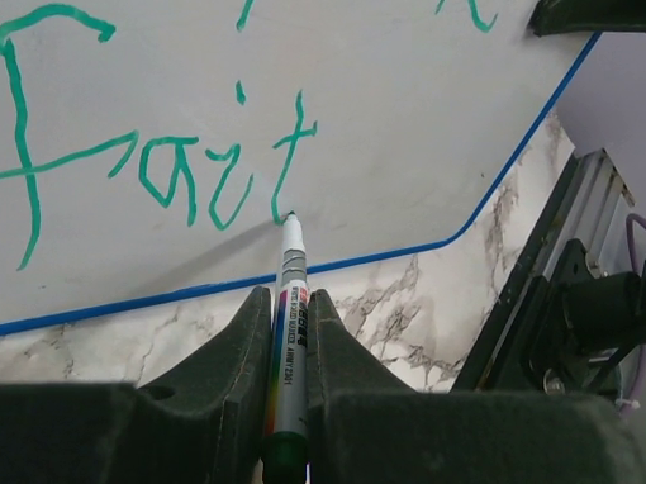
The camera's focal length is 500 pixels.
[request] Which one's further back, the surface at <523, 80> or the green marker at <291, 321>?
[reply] surface at <523, 80>
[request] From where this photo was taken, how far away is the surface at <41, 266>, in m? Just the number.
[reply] 0.164
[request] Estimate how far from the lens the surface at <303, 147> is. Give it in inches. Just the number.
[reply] 7.5
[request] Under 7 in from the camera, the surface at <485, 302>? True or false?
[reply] False.
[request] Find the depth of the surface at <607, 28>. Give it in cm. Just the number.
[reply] 22.2
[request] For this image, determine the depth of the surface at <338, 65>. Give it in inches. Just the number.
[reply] 6.8
